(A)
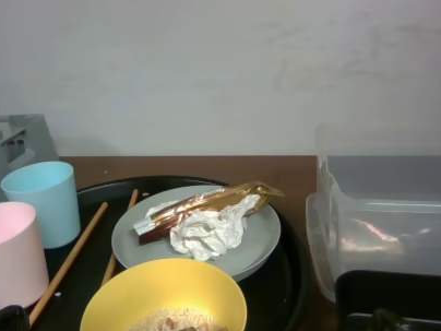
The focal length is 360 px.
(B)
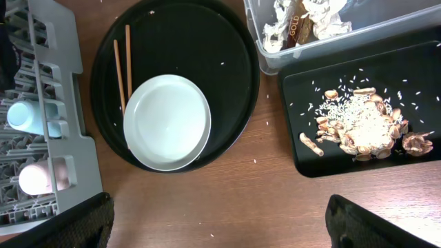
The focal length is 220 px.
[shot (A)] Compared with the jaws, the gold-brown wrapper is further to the left in the image.
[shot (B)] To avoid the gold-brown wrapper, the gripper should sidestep left.
